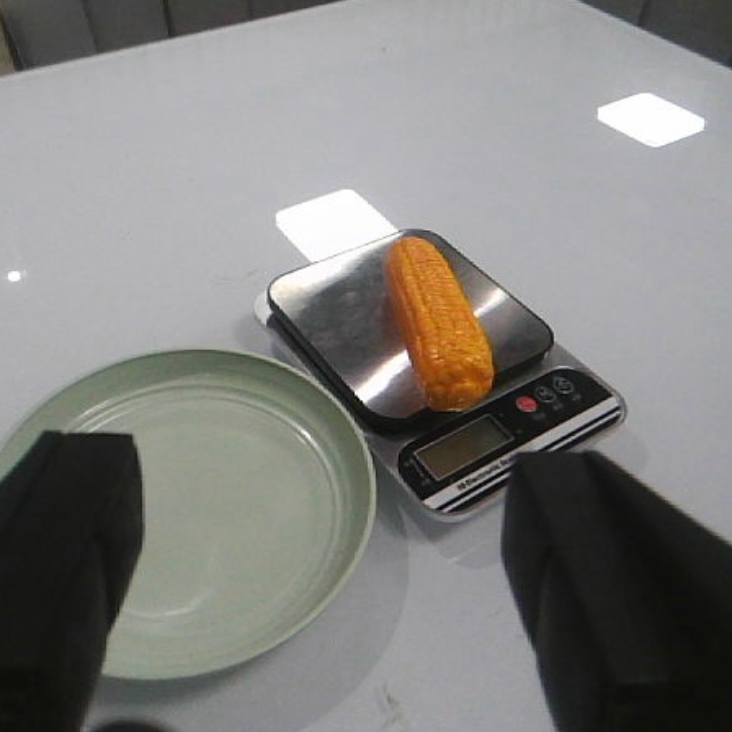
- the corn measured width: 4 centimeters.
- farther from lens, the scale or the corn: The scale.
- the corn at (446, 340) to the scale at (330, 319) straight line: 9 centimeters.
